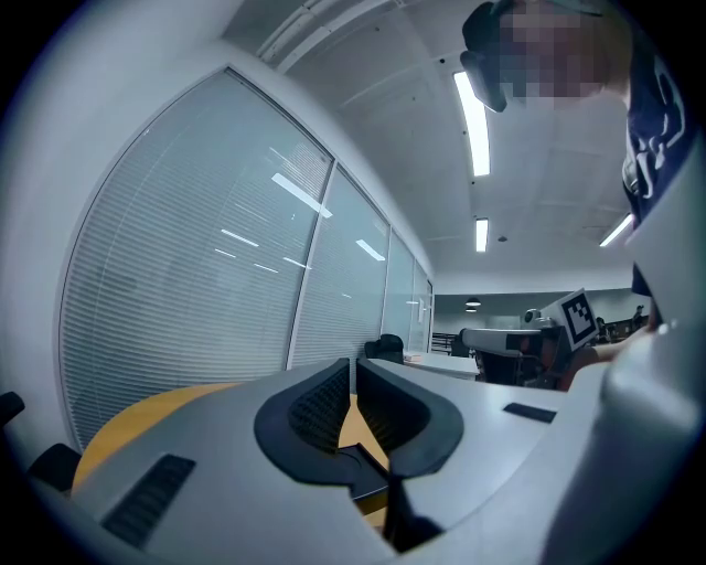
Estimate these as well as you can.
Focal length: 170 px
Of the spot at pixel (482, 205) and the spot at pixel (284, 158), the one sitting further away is the spot at pixel (482, 205).
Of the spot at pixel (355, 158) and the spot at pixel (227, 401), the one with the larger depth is the spot at pixel (355, 158).
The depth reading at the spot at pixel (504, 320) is 12.0 feet.
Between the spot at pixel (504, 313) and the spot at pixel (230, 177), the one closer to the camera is the spot at pixel (230, 177).
